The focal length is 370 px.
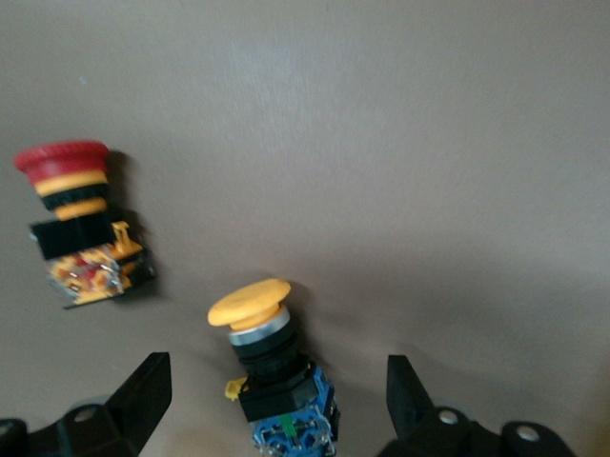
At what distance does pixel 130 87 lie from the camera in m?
0.19

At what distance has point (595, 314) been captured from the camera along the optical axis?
16.0 centimetres

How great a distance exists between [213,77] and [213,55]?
10mm

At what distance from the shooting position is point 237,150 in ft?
0.59

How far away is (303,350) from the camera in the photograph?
185 millimetres

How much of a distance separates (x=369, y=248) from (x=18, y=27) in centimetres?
21.5

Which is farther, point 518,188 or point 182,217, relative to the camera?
point 182,217

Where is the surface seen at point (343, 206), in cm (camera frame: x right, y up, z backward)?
(1.7, 1.1, -17.4)

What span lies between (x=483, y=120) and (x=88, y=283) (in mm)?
192

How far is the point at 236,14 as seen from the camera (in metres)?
0.17

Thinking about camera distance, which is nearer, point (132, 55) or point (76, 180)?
point (76, 180)

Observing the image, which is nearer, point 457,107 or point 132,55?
point 457,107

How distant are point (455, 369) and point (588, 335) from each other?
0.194ft

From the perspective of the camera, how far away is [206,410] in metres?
0.20

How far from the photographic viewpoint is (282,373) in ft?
0.52

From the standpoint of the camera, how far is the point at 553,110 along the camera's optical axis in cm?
15.5

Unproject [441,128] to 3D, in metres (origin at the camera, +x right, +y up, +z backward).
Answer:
(0.060, 0.045, -0.163)

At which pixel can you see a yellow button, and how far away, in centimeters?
[272, 371], 15.8 centimeters
